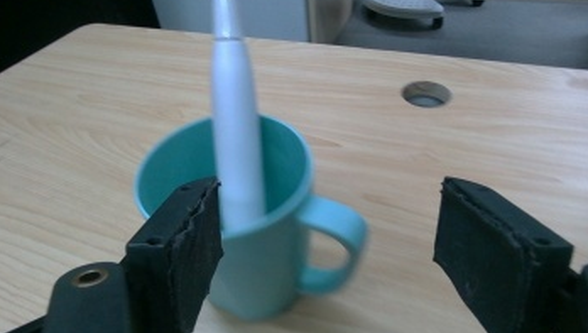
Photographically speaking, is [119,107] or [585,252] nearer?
[585,252]

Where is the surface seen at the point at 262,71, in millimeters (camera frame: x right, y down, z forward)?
(-37, -112, 441)

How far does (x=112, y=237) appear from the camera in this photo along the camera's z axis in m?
0.281

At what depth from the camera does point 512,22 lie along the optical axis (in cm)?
174.4

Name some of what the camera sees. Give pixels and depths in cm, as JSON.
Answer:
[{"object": "teal mug", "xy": [257, 229], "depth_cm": 15.4}, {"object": "white electric toothbrush", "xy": [237, 119], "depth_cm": 18.0}]

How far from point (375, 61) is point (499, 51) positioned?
1.430 metres

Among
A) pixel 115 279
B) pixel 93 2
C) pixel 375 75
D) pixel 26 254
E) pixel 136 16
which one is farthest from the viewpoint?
pixel 136 16

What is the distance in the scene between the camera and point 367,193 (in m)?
0.289

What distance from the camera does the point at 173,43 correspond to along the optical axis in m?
0.523

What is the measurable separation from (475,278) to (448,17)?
205.0cm

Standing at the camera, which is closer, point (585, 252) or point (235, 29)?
point (235, 29)

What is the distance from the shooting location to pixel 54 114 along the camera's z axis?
0.418 metres

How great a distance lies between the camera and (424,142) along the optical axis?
0.326 m

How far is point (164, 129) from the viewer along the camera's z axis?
0.377 m

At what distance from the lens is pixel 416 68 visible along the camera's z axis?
41.7 cm

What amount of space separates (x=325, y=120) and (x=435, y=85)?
131 millimetres

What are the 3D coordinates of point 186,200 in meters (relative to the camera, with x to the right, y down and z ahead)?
(-0.025, 0.008, 0.086)
